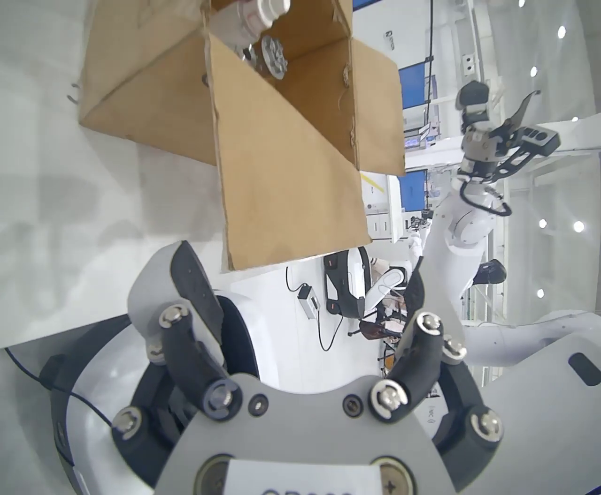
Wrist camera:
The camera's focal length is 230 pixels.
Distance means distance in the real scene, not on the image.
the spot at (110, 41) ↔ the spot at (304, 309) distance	1.756 meters
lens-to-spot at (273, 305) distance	1.470 meters
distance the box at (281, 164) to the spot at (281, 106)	0.047 meters
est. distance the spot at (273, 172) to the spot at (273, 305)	1.413 meters
